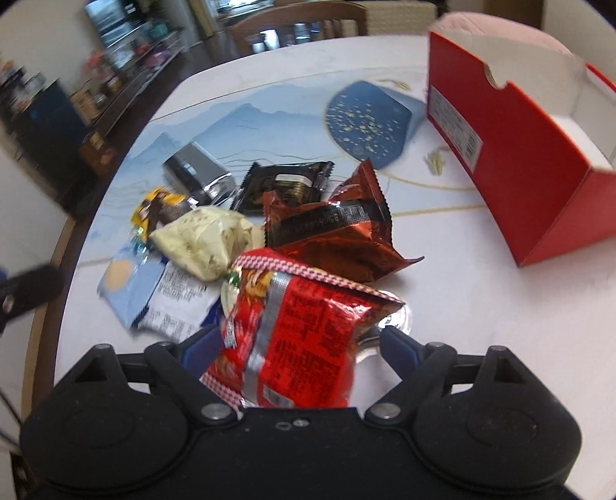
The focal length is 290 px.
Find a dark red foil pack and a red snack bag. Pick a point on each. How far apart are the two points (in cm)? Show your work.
Dark red foil pack: at (341, 235), depth ≈ 16.0 cm
Red snack bag: at (296, 322), depth ≈ 14.3 cm
Offset in the image plane ≈ 5.2 cm
Depth offset = 16.0 - 14.3 = 1.7 cm
Total distance = √(offset in the image plane² + depth offset²) = √(5.2² + 1.7²) = 5.5 cm
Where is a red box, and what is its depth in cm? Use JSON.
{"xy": [527, 117], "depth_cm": 12.0}
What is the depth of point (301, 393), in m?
0.142
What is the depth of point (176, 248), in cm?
18.8
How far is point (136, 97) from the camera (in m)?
2.361
